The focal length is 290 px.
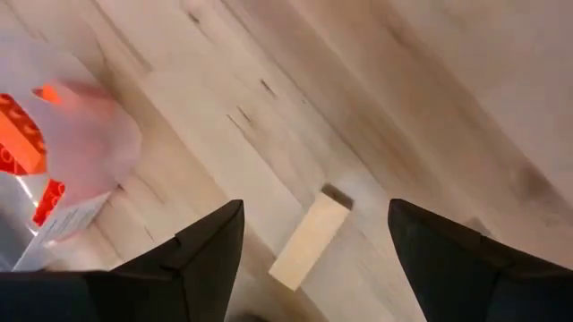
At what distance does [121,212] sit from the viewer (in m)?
0.265

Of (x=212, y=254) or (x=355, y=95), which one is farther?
(x=355, y=95)

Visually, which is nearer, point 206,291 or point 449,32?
point 206,291

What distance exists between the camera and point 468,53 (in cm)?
17.4

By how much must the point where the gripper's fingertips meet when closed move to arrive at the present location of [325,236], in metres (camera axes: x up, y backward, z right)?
(-0.031, -0.091, 0.015)

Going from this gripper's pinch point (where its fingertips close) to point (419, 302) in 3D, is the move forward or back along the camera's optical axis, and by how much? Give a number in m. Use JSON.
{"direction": "back", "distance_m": 0.022}

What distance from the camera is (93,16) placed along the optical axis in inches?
9.56

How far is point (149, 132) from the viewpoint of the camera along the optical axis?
0.802 ft

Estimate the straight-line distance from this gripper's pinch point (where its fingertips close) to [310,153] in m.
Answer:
0.103

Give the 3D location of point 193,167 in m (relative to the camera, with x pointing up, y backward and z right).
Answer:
(-0.003, -0.237, -0.078)

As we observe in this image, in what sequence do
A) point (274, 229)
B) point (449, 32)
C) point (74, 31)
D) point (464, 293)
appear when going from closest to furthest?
1. point (464, 293)
2. point (449, 32)
3. point (274, 229)
4. point (74, 31)

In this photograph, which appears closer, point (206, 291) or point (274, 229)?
point (206, 291)

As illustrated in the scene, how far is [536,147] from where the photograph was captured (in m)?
0.171

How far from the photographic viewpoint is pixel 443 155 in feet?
0.610

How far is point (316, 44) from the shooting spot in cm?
19.7

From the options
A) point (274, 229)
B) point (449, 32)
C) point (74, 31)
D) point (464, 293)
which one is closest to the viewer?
point (464, 293)

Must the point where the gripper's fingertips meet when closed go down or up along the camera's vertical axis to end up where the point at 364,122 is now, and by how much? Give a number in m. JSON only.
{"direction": "up", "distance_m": 0.047}

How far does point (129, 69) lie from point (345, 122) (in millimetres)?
184

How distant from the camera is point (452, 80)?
0.178 metres

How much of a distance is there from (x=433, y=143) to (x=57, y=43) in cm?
32.3

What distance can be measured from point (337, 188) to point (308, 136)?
1.67 inches

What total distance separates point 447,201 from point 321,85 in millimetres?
114

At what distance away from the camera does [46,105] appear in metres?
0.185

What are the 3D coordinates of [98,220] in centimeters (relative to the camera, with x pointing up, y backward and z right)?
(-5.4, -27.4, -18.2)

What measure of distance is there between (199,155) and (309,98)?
0.100m

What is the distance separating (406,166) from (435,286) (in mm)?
125

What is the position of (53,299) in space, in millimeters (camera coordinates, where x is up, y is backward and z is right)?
(-17, -36, -30)
